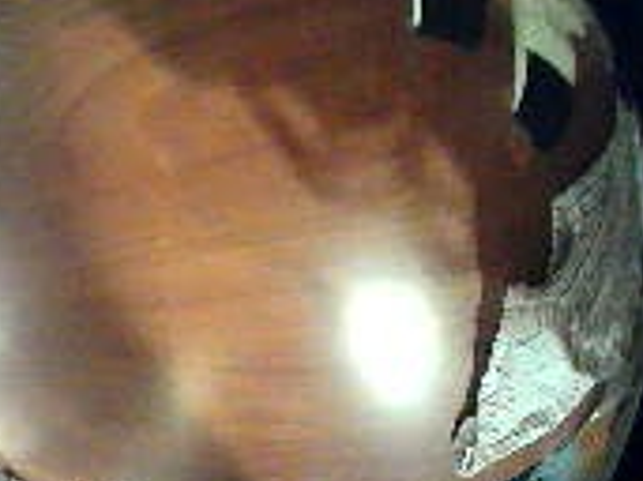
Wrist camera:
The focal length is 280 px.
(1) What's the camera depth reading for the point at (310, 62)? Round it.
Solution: It's 8 cm away.
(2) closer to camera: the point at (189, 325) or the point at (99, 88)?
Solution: It looks like the point at (99, 88) is nearer.
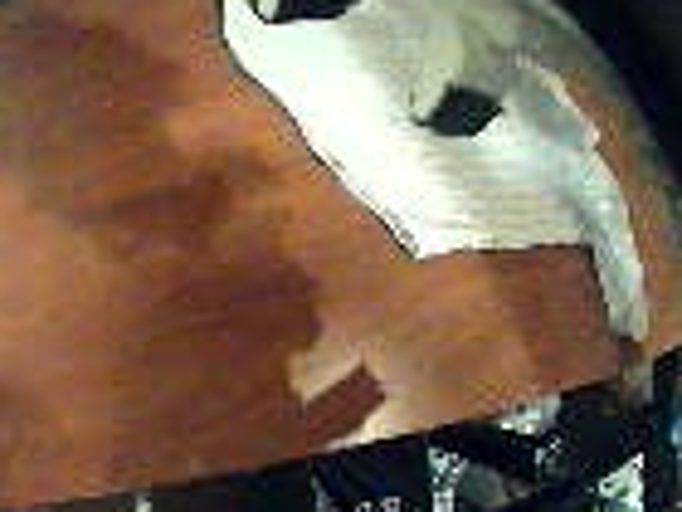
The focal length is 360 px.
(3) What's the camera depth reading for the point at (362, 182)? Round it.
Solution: It's 32 cm away.
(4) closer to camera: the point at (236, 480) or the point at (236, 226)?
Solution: It looks like the point at (236, 226) is nearer.
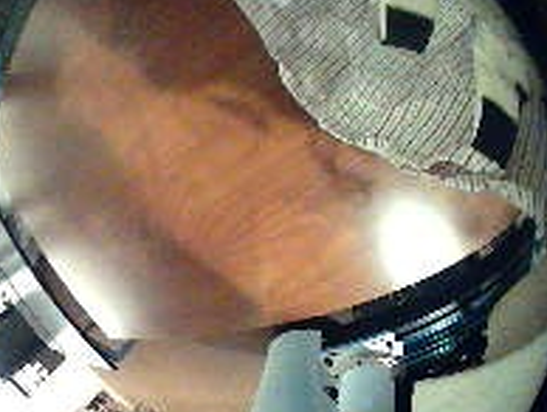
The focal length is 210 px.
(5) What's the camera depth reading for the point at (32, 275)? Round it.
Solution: It's 37 cm away.
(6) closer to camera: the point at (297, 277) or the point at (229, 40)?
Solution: It looks like the point at (229, 40) is nearer.
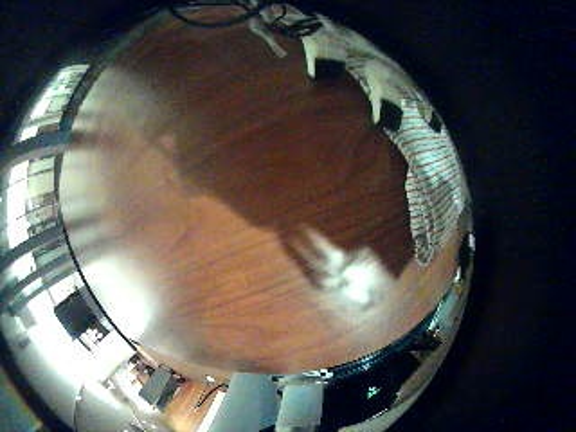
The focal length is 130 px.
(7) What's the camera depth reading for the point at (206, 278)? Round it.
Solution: It's 8 cm away.
